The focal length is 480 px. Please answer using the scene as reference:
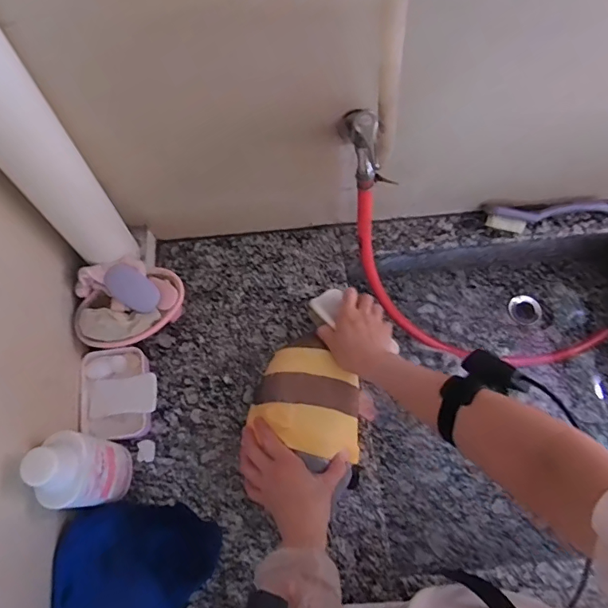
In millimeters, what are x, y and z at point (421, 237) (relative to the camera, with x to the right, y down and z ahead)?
(195, -112, 809)

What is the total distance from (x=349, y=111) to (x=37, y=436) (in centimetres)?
52.4

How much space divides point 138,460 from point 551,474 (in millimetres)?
513

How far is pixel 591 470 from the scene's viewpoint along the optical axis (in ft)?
1.258

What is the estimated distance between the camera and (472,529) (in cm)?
79.4

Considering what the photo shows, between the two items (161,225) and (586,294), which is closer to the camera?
(161,225)

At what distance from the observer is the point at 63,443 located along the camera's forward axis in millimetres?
494

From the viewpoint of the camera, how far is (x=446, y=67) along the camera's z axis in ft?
3.133

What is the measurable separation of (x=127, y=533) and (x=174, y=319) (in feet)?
0.995

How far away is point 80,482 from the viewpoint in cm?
49.8

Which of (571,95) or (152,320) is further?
(571,95)

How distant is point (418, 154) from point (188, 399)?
0.736 meters

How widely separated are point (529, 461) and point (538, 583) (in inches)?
13.37

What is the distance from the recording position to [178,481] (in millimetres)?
650

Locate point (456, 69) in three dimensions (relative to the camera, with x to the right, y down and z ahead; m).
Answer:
(0.294, -0.455, 0.951)

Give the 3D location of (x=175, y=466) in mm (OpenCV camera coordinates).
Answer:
(-180, 228, 657)

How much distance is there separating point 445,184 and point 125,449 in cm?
87.5

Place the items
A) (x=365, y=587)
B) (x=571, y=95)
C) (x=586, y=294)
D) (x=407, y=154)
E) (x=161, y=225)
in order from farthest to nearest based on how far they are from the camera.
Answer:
1. (x=407, y=154)
2. (x=586, y=294)
3. (x=571, y=95)
4. (x=161, y=225)
5. (x=365, y=587)

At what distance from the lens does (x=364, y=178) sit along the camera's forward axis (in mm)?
581

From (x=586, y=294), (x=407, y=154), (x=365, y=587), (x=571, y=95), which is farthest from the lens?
(x=407, y=154)

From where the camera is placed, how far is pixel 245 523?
634mm

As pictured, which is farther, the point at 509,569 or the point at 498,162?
the point at 498,162

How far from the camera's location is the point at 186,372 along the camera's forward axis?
70.7cm
